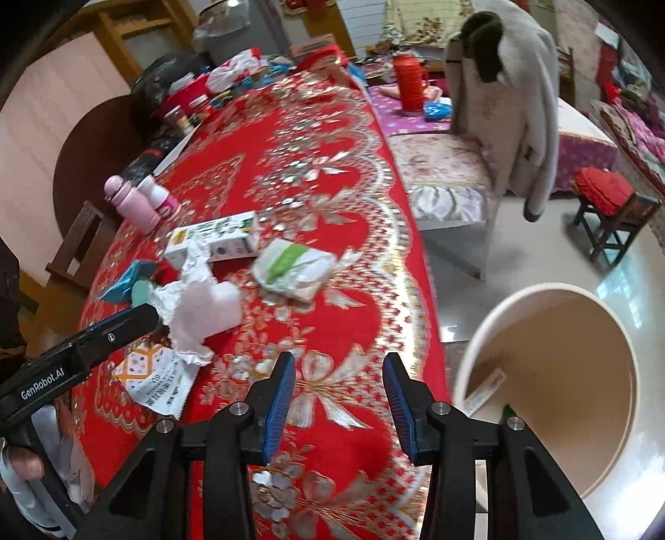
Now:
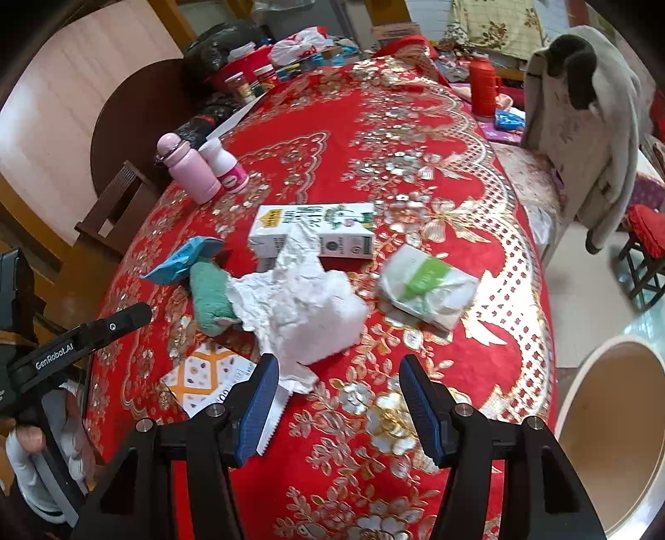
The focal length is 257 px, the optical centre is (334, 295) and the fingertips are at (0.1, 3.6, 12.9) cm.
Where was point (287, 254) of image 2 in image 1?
[188, 262]
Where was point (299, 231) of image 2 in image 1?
[195, 243]
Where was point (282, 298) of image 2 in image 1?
[184, 298]
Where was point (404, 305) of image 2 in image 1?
[270, 286]
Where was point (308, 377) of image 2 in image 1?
[206, 353]
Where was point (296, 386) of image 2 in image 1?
[194, 360]
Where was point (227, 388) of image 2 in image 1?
[158, 373]
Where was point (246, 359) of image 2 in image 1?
[171, 350]
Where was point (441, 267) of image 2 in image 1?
[299, 250]
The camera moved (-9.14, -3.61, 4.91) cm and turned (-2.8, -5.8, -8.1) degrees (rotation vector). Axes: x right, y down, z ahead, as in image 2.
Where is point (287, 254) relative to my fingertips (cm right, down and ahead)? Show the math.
In image 1: (188, 262)
Lens distortion: too large to triangulate
Depth ≈ 22.3 cm
Right of the camera = (x - centre x) · depth / focal length = (287 - 334) · 22.3 / 257 = -4.1 cm
Down from the camera = (y - centre y) · depth / focal length = (254 - 295) · 22.3 / 257 = -3.6 cm
From the fingertips = (right, down, depth) - fingertips = (-4.1, -3.6, 22.3) - (0.1, 3.6, 12.9) = (-4.2, -7.2, 9.4) cm
If I closed now, would that point be between the fingertips? no
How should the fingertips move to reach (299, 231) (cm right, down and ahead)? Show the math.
In image 1: (195, 243)
Lens distortion: too large to triangulate
Depth ≈ 22.3 cm
Right of the camera ≈ -3.1 cm
Down from the camera ≈ -5.7 cm
From the fingertips = (right, down, depth) - fingertips = (-3.1, -5.7, 22.3) - (0.1, 3.6, 12.9) = (-3.2, -9.3, 9.4) cm
If I closed now, would that point be between the fingertips? no
